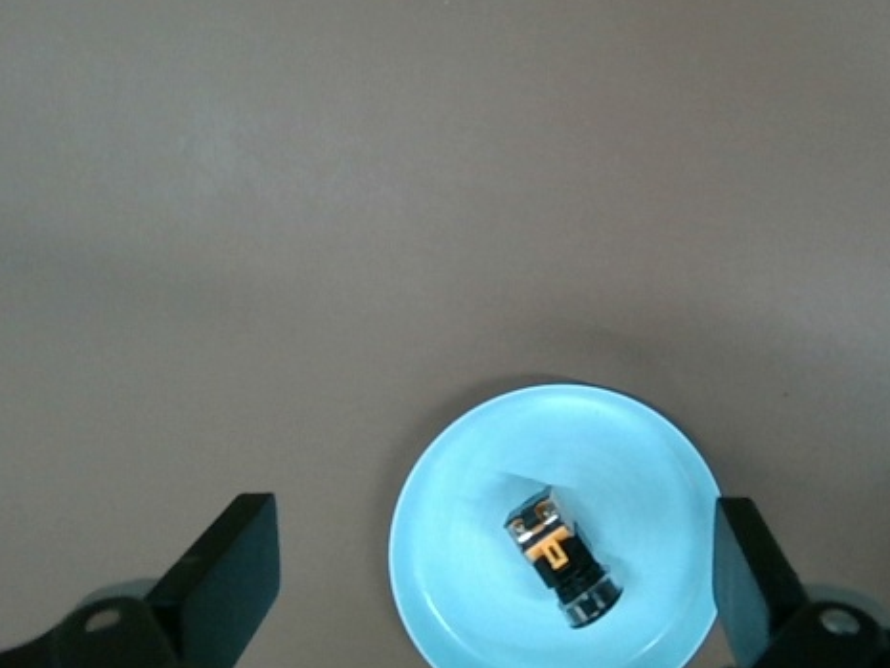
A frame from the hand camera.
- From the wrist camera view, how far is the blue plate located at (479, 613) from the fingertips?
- The gap is 0.288 meters.
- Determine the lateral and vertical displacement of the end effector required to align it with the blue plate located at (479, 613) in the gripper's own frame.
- The gripper should go 0.025 meters left and 0.160 meters down.
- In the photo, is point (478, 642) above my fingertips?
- No.
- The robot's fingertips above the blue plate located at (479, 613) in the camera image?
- Yes.
